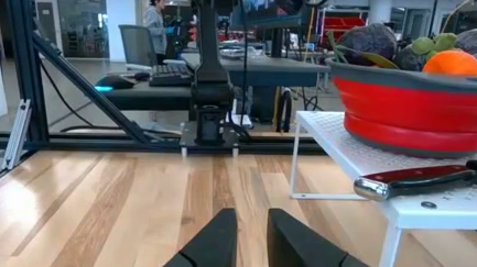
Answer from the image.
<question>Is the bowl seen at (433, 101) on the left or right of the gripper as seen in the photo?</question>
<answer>right</answer>
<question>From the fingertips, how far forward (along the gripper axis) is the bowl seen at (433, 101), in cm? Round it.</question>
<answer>~19 centimetres</answer>
